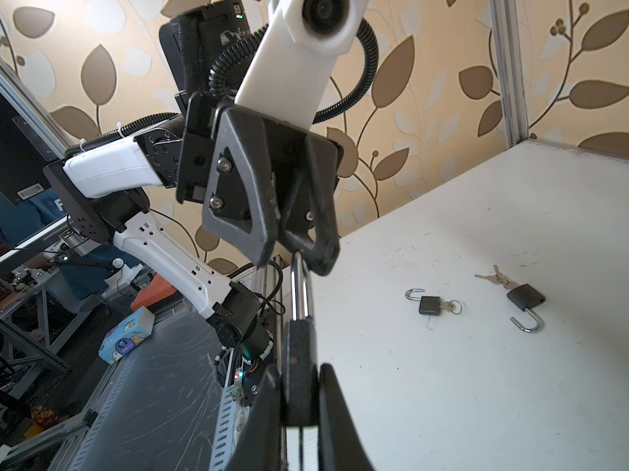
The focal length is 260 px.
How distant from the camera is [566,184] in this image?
1.719ft

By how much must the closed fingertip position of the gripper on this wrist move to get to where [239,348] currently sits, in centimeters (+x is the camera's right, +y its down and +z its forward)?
(-13.7, 15.3, 40.4)

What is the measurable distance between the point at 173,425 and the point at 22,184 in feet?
2.307

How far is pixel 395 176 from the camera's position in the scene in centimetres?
76.0

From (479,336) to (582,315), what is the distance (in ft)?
0.383

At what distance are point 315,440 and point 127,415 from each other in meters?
0.729

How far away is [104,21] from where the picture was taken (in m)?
0.524

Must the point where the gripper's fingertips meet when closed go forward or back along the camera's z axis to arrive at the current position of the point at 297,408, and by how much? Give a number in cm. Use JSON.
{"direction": "back", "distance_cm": 2.1}

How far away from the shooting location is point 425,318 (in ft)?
1.447

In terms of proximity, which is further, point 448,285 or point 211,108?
point 448,285

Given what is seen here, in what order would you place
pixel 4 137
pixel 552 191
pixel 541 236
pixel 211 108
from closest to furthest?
pixel 211 108 → pixel 541 236 → pixel 552 191 → pixel 4 137

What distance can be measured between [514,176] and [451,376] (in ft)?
1.526

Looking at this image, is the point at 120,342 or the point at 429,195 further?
the point at 120,342

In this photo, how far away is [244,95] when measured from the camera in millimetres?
144

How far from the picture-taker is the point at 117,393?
652 mm

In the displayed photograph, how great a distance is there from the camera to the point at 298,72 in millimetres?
142

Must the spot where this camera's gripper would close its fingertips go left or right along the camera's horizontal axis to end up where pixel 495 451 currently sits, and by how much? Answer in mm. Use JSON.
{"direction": "right", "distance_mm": 194}

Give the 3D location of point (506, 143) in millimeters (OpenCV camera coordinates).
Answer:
(533, -244, 763)

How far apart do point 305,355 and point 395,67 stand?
0.720 meters

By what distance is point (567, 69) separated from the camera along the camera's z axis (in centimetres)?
55.6

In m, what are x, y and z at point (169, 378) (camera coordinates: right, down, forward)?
(-0.340, 0.313, 0.606)

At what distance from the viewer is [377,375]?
15.92 inches

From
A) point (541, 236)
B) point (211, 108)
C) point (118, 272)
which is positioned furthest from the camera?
point (118, 272)

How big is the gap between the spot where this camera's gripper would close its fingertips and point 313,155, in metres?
0.105

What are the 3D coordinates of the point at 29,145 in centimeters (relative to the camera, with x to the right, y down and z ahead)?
(-75.6, -22.4, 65.3)

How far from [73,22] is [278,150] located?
70.9cm

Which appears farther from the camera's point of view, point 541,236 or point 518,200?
point 518,200
